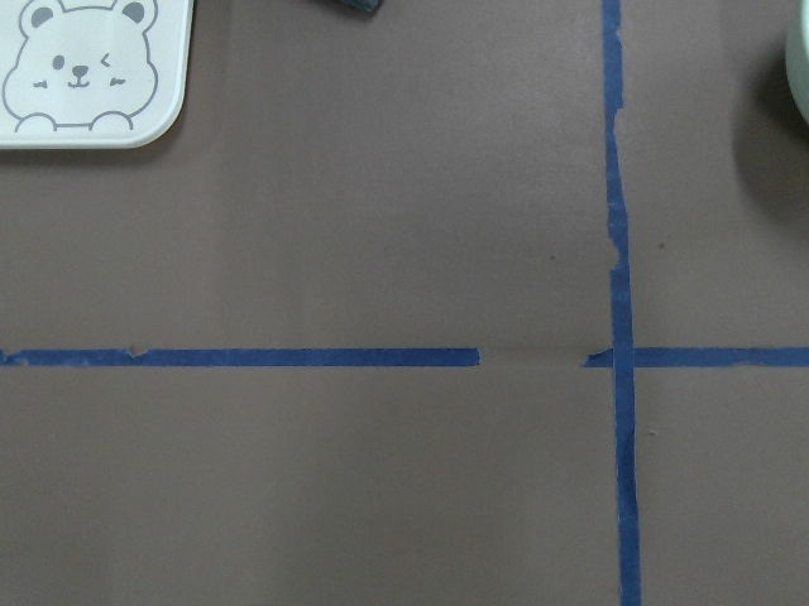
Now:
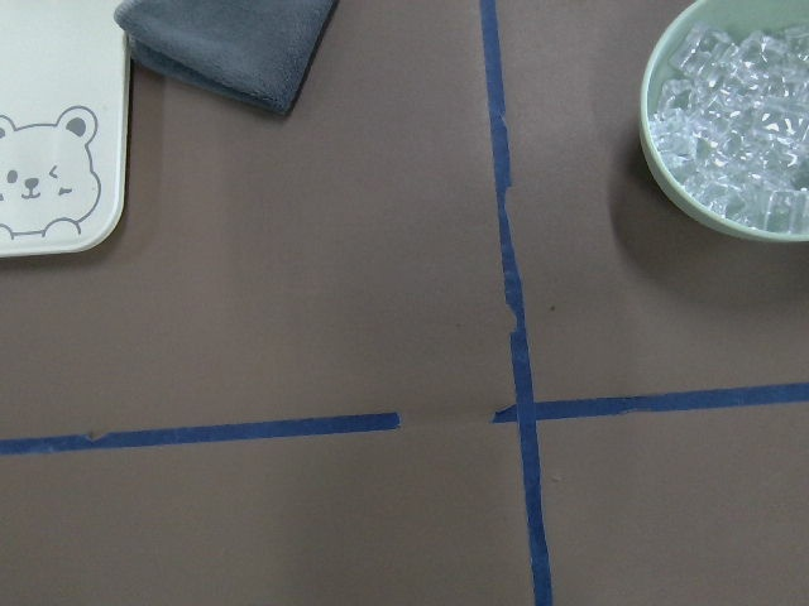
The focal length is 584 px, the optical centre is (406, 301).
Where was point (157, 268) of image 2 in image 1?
[216, 173]
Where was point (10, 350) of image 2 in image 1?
[46, 252]
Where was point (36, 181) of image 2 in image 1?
[85, 69]
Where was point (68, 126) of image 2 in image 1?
[125, 11]
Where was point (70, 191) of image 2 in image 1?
[123, 82]
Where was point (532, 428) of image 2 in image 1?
[629, 376]
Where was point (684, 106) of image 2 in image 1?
out of view
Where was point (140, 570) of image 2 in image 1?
[179, 500]
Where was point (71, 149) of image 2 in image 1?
[127, 36]
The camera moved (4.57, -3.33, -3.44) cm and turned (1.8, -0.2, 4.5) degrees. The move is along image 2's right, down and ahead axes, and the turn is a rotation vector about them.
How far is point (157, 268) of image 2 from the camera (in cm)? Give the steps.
Match in image 1: (216, 173)
Lens distortion: small
Without the rotation = (216, 173) rotated by (-1.8, 0.2, -4.5) degrees = (211, 207)
Shift in y = 207 - 268 = -61 px
Pixels from centre = 207 - 301 = -94 px
Depth = (focal length * move down - pixels from centre * move ahead) / shift = (584 * (-3.33) - (-94) * (-3.44)) / (-61) = (-1944.72 - 323.36) / (-61) = -2268.08 / (-61) = 37.2 cm
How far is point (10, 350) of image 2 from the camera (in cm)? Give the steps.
Match in image 1: (46, 252)
Lens distortion: small
Without the rotation = (46, 252) rotated by (-1.8, 0.2, -4.5) degrees = (47, 299)
Shift in y = 299 - 350 = -51 px
Pixels from centre = 299 - 301 = -2 px
Depth = (focal length * move down - pixels from centre * move ahead) / shift = (584 * (-3.33) - (-2) * (-3.44)) / (-51) = (-1944.72 - 6.88) / (-51) = -1951.6 / (-51) = 38.3 cm
